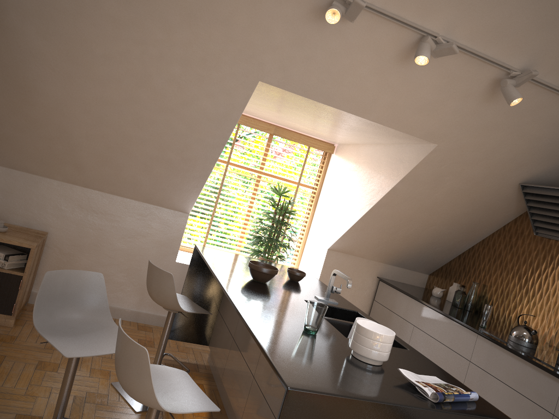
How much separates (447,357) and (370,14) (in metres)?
2.73

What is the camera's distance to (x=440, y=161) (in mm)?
3800

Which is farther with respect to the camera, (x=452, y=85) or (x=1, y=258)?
(x=1, y=258)

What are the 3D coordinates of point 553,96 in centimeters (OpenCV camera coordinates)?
(184, -62, 324)

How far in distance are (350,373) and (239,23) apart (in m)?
2.02

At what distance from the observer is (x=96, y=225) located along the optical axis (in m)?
4.26

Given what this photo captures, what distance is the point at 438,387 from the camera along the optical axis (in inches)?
78.8

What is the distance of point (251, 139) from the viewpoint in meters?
5.29

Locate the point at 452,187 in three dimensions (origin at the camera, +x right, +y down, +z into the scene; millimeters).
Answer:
(1456, -13, 4063)

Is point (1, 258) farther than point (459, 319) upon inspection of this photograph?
No

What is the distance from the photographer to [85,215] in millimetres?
4226

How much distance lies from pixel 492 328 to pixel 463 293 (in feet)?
1.99

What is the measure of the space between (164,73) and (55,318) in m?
1.65

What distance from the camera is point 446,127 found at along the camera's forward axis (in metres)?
3.50

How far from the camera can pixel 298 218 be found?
5.40 m

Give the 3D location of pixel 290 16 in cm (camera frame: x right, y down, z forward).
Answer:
(7, -100, 281)

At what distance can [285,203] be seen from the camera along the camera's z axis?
16.0ft

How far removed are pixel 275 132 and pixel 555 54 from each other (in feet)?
9.33

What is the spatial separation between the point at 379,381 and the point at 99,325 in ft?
4.59

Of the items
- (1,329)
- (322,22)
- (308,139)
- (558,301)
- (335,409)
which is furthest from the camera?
(308,139)

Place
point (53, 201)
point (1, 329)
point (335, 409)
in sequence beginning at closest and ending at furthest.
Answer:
point (335, 409)
point (1, 329)
point (53, 201)

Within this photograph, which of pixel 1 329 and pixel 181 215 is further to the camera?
pixel 181 215

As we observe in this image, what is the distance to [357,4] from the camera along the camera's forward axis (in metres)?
2.59
